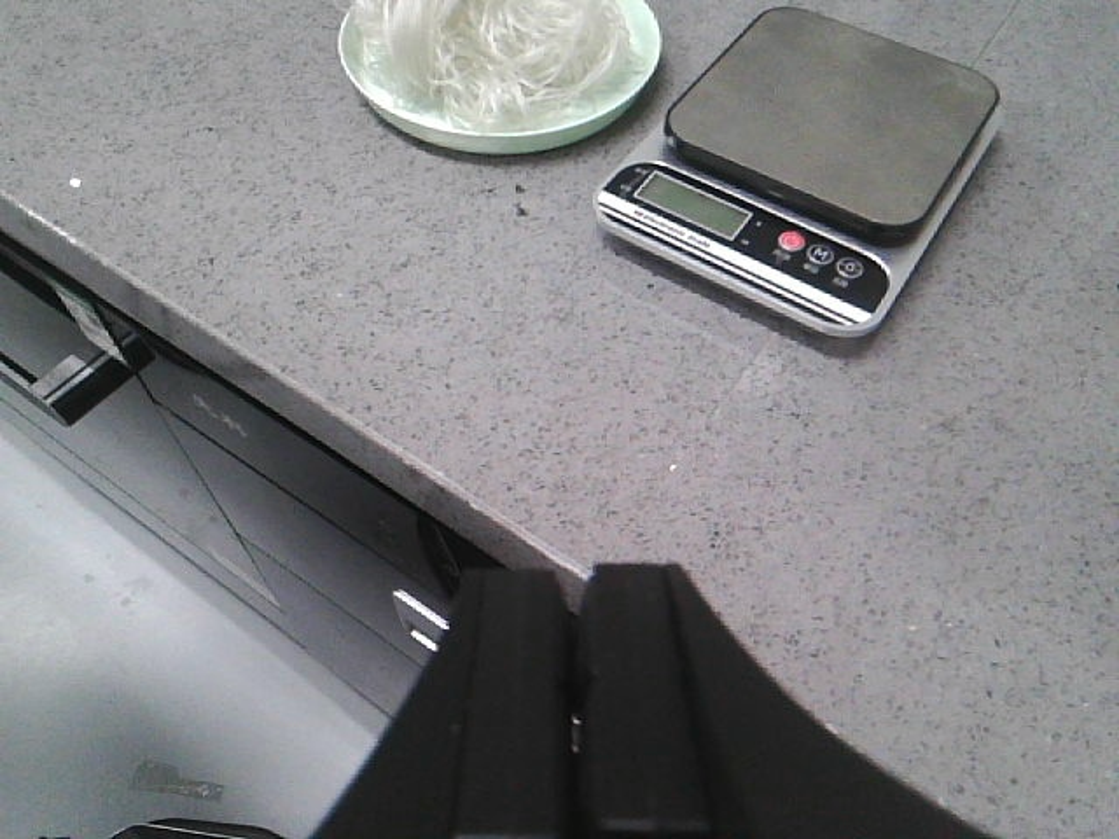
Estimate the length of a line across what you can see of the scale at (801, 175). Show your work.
Real size ≈ 14.1 cm
Edge pixels: (681, 96), (939, 225)
Apparent size = sqrt((939 - 681)^2 + (225 - 96)^2) = 288 px
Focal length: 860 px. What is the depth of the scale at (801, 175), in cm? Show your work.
Distance from the camera = focal length * real size / apparent size = 860 * 14.1 / 288 = 42.1 cm
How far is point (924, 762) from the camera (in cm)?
29.3
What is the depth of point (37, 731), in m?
1.036
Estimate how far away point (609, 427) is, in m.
0.367
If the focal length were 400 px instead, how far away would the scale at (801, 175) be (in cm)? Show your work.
Distance from the camera = focal length * real size / apparent size = 400 * 14.1 / 288 = 19.6 cm
